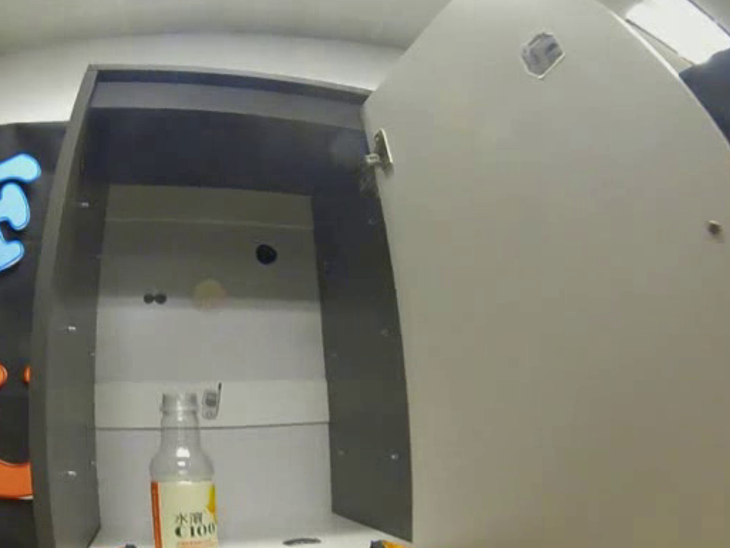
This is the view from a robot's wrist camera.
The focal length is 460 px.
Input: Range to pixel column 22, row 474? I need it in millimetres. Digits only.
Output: 537
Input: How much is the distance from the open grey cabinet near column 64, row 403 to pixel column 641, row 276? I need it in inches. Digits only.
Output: 18.2
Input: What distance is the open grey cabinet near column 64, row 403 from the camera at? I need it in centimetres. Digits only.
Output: 32.8
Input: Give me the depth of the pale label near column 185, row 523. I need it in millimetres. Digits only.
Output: 308
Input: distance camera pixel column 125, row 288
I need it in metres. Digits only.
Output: 0.575
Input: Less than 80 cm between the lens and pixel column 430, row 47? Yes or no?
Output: yes
